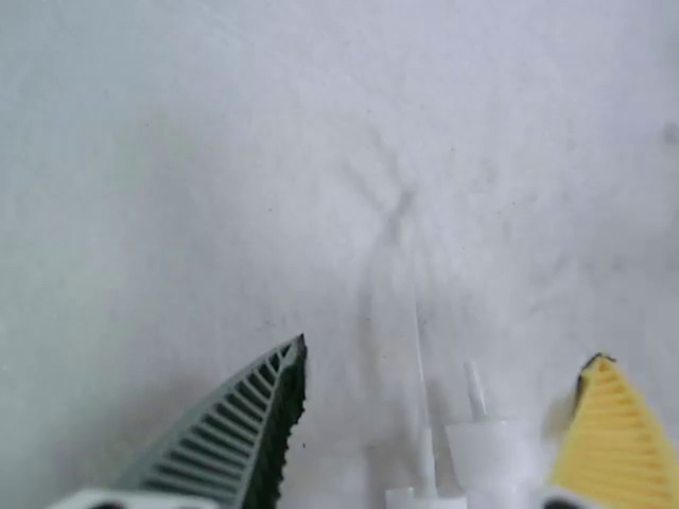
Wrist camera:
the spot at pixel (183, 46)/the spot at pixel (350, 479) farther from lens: The spot at pixel (183, 46).
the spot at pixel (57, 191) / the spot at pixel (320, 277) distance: 5 in.
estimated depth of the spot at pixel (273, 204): 8 in.
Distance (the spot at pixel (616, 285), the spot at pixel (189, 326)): 6 in.
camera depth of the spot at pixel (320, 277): 7 in.
